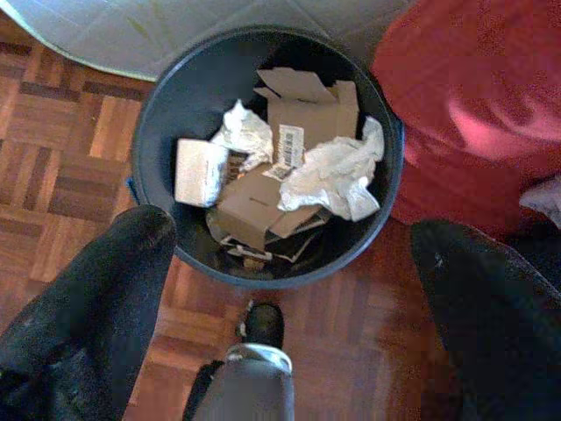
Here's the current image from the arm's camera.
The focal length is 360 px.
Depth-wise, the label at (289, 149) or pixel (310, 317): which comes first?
label at (289, 149)
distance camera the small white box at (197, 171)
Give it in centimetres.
44.4
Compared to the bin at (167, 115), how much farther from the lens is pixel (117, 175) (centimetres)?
24.8
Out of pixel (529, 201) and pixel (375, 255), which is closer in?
pixel (529, 201)
